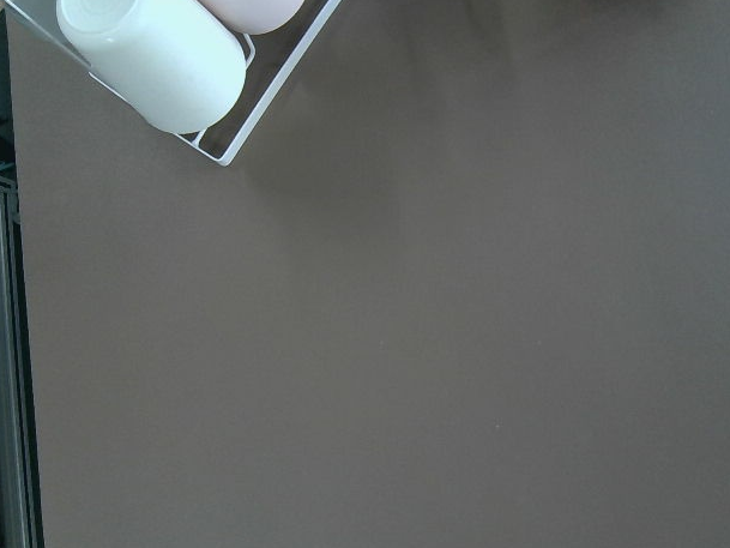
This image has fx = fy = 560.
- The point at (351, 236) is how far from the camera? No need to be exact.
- 16 in
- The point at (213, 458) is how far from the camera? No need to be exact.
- 16 in
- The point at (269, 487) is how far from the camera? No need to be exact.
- 16 in
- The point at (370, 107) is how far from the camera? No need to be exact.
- 16 in
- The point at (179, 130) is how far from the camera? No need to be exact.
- 13 in
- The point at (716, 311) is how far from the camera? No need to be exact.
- 15 in
